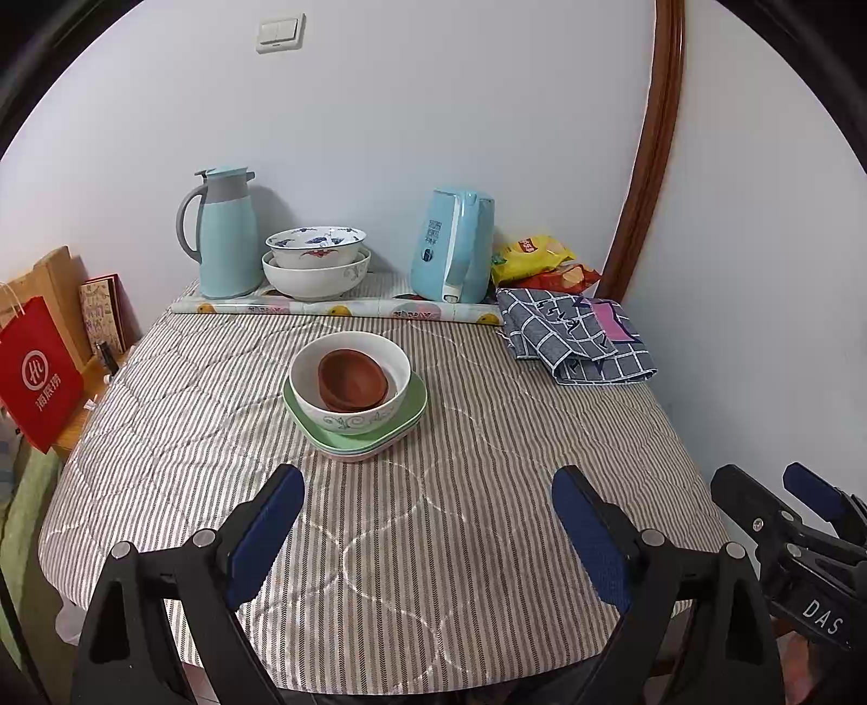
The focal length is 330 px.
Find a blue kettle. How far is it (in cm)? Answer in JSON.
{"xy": [453, 245], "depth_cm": 46.6}
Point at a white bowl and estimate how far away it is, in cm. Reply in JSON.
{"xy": [349, 422], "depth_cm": 29.1}
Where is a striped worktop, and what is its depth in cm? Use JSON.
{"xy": [461, 542], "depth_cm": 28.1}
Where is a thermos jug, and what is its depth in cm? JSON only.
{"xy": [225, 232], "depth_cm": 45.5}
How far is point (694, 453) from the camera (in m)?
0.487
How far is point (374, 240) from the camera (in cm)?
64.1
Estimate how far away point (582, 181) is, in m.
0.589
